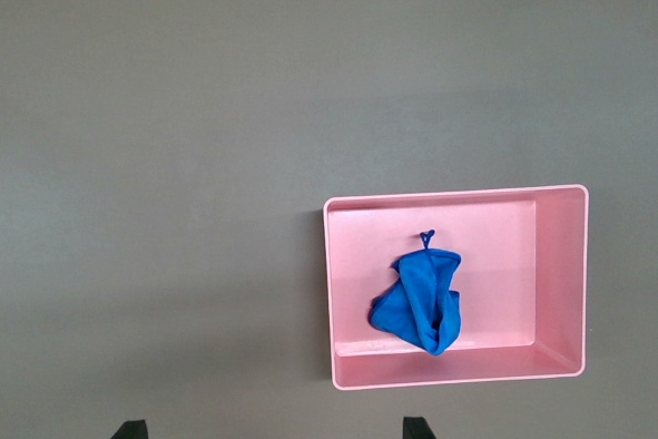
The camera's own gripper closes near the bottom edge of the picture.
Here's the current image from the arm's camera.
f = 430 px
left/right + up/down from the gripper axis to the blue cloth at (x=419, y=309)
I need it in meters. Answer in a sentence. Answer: To line the gripper up with the blue cloth at (x=419, y=309) in its own frame, it should move 0.166 meters right and 0.040 meters down.
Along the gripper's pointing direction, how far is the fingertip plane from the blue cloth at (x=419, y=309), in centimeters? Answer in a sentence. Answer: The approach depth from the fingertips to the blue cloth at (x=419, y=309) is about 40.0 centimeters.
